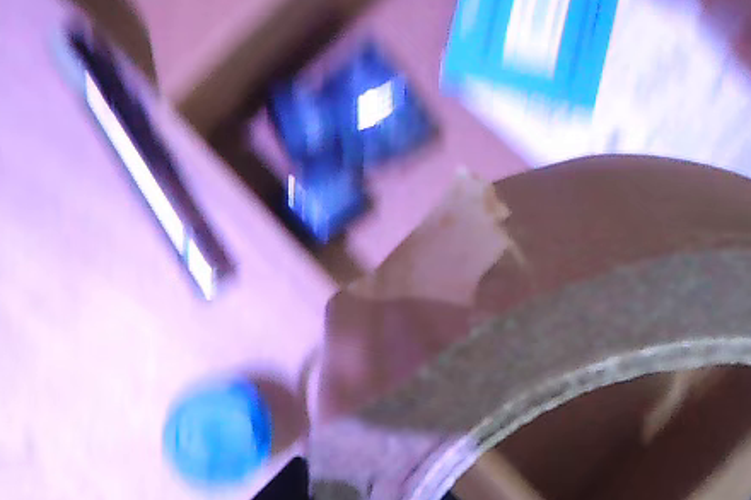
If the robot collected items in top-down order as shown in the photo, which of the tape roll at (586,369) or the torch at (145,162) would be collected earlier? The torch.
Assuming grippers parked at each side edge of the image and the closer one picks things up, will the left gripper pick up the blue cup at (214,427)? Yes.
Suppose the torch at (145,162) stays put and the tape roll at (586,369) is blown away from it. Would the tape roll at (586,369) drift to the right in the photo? Yes.
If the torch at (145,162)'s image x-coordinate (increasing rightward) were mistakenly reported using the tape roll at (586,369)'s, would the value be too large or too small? Too large.
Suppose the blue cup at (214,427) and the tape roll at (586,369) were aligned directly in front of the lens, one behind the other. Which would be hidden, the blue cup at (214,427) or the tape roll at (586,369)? The blue cup.
